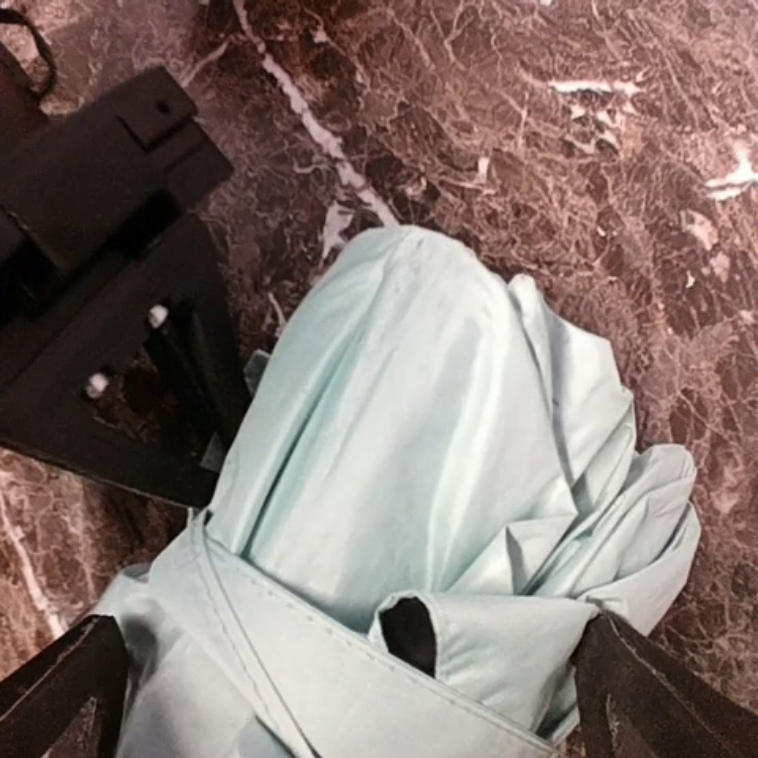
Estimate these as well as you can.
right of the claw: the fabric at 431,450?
Yes.
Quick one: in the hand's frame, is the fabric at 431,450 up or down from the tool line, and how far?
36 mm up.
